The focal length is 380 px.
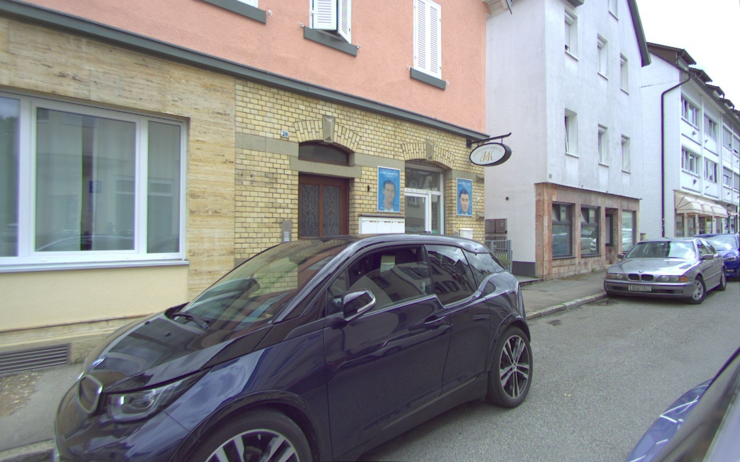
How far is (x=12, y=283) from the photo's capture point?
4280 millimetres

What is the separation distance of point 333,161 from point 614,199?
42.7ft

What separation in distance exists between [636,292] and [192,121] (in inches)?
381

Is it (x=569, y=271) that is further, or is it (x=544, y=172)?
(x=569, y=271)

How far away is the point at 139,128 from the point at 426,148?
5469mm

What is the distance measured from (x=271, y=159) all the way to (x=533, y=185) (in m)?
8.78

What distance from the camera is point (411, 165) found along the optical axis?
27.5 ft

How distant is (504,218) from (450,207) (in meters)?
4.22

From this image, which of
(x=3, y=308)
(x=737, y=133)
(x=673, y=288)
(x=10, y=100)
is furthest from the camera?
(x=737, y=133)

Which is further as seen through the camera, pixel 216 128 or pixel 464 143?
pixel 464 143

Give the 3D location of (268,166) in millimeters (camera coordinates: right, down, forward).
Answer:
(-1555, -927, 6181)

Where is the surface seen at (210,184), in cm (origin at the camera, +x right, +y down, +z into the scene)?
(-226, -59, 559)

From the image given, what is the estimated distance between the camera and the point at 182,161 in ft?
18.0

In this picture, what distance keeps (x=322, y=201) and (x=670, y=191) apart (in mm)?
21482

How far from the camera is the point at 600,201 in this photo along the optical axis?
46.4 feet

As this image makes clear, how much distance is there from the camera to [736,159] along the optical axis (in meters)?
28.3

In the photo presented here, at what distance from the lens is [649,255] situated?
418 inches

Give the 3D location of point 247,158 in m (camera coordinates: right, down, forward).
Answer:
(-1.83, -1.01, 5.95)

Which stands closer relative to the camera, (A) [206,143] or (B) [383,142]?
(A) [206,143]

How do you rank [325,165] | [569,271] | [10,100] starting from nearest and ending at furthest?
1. [10,100]
2. [325,165]
3. [569,271]

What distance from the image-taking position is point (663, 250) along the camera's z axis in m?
10.4

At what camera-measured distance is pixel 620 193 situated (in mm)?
15310

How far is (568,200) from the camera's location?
41.6 feet
